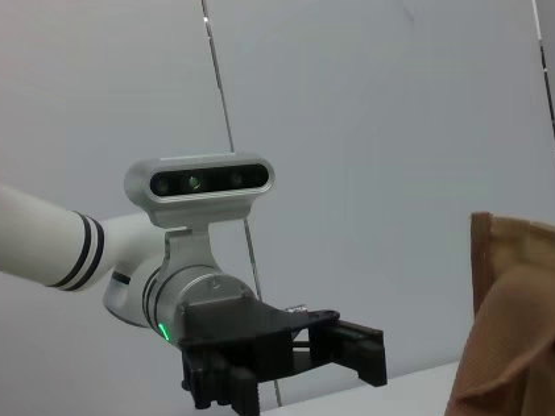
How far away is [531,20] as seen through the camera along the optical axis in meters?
0.984

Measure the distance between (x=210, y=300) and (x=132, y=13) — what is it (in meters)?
0.479

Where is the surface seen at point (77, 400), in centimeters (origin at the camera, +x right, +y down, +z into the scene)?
(-21.9, 21.3, 90.6)

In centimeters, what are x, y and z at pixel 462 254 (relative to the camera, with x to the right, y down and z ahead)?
(23.0, 5.9, 98.7)

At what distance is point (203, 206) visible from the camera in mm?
534

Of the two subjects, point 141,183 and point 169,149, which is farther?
point 169,149

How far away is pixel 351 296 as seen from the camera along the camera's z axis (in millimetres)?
963

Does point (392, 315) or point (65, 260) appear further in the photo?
point (392, 315)

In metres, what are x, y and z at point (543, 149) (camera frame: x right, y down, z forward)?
(0.338, -0.075, 0.998)

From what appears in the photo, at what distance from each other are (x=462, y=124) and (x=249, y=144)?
0.267 meters

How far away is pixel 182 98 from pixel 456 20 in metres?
0.348

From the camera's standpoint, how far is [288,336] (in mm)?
469

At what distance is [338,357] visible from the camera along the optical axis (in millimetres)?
490

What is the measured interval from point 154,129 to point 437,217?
35.7 cm

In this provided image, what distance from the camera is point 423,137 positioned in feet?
3.177

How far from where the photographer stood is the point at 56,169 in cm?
89.3

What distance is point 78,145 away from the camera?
0.896 meters

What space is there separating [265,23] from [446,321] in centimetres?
42.6

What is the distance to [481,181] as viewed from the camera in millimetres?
986

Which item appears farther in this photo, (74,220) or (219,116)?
(219,116)

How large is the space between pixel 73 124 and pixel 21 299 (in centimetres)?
19.7
